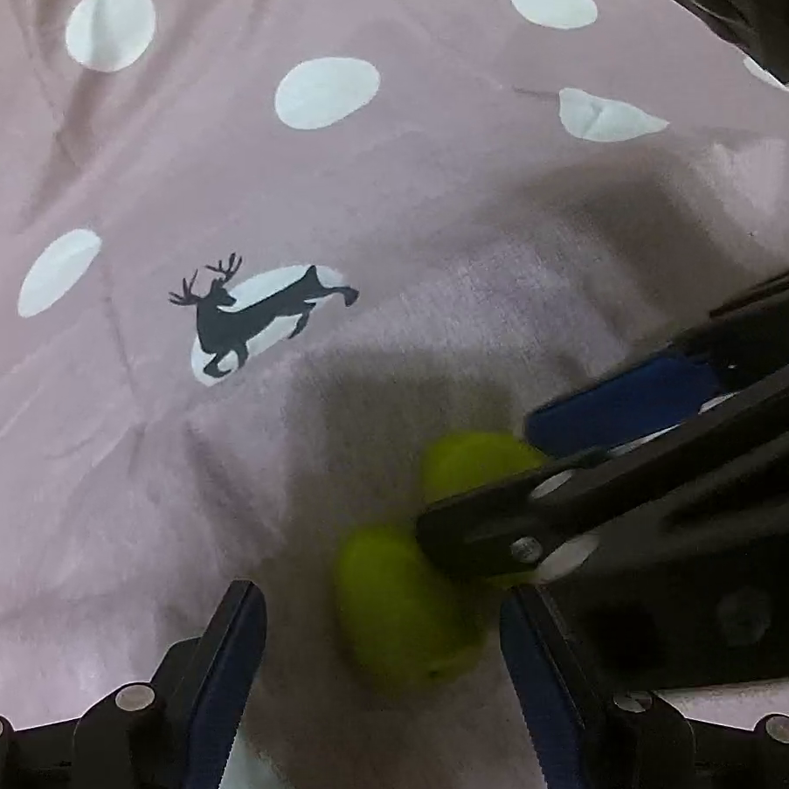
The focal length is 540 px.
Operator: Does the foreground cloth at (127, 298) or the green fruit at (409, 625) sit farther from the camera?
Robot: The foreground cloth
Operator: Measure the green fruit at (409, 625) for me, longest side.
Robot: 4.2 centimeters
